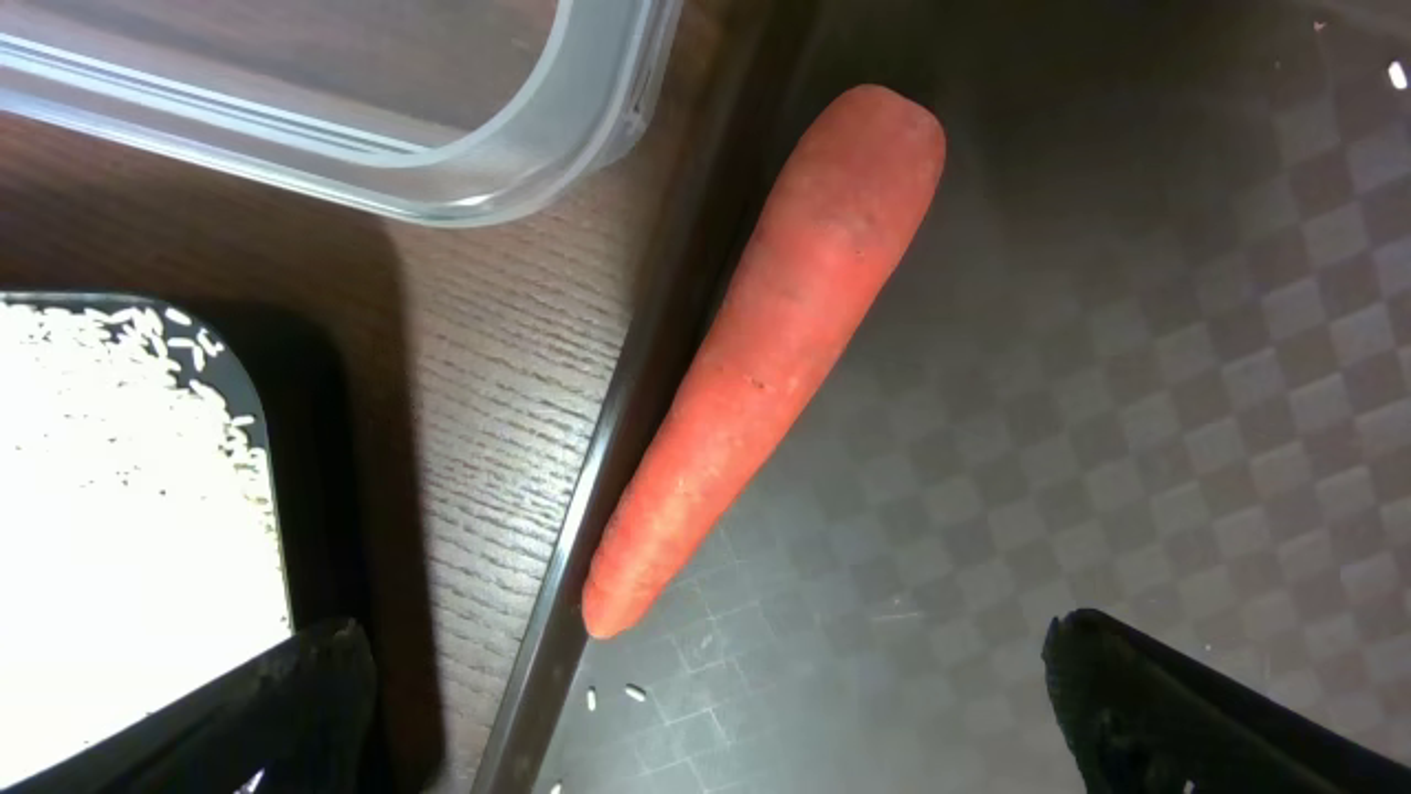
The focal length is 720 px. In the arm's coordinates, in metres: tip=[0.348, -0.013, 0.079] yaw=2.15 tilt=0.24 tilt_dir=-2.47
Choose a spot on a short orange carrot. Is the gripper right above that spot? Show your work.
Short orange carrot: at (854, 188)
Going straight down, the gripper lands at: (713, 490)
Gap right in the picture ≈ 0.026 m
Gap up in the picture ≈ 0.063 m
Picture right, in the arm's axes = (cos(yaw), sin(yaw)) = (cos(2.15), sin(2.15)) = (-0.547, 0.837)
Picture up, in the arm's axes = (-sin(yaw), cos(yaw)) = (-0.837, -0.547)
Move = gap right * picture right + gap up * picture up = 0.026 * (-0.547, 0.837) + 0.063 * (-0.837, -0.547) = (-0.067, -0.013) m
New position = tip + move = (0.348, -0.013) + (-0.067, -0.013) = (0.281, -0.026) m
Length of the move = sqrt((-0.067)^2 + (-0.013)^2) = 0.068 m
Lined up (within 0.02 m)? 0.068 >= 0.02, so no
